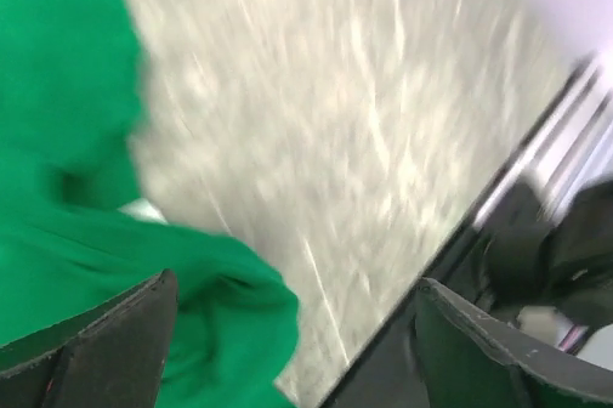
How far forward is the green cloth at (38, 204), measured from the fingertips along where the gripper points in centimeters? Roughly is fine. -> Roughly 8 centimetres
